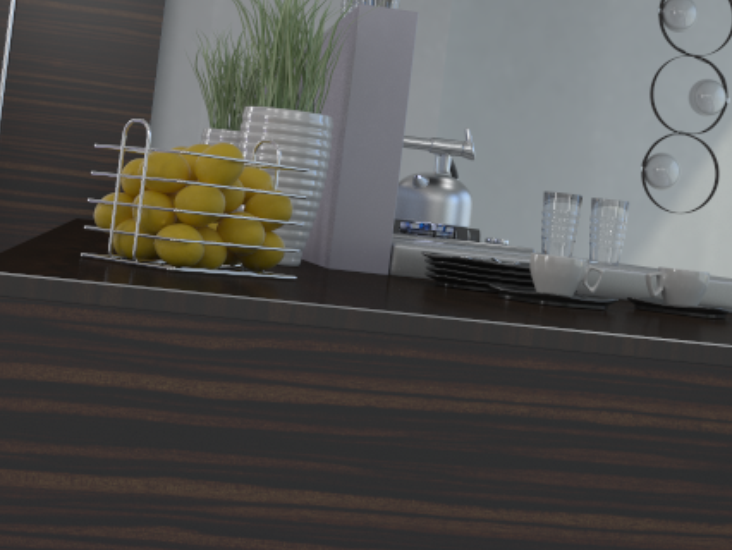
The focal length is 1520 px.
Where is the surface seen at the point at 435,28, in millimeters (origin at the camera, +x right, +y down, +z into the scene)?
(276, -979, 6009)

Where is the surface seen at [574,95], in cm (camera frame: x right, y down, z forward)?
(97, -83, 700)

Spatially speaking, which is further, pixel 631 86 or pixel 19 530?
pixel 631 86

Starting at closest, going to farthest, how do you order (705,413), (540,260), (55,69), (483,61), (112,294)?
(112,294), (705,413), (540,260), (55,69), (483,61)

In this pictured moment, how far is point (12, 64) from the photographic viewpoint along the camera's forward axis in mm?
5715

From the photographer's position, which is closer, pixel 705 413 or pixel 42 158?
pixel 705 413

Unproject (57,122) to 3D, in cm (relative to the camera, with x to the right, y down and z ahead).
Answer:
(-113, -57, 575)

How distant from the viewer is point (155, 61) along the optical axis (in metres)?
5.79

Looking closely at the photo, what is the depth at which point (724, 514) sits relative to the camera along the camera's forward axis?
154 centimetres

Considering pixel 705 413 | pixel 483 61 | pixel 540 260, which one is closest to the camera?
pixel 705 413

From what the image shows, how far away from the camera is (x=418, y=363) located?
1.48 m

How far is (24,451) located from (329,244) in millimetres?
1207

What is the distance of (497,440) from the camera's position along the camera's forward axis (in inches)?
59.0

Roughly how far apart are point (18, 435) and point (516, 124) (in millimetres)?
5683

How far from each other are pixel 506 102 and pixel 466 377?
219 inches

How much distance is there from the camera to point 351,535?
4.85 feet

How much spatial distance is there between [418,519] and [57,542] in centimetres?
33

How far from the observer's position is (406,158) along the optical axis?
6.02 meters

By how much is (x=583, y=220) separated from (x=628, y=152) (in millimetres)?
390

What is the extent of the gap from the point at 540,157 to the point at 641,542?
218 inches

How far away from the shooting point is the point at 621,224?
2.75m

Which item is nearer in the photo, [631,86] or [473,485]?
[473,485]

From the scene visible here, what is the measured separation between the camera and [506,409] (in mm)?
1497
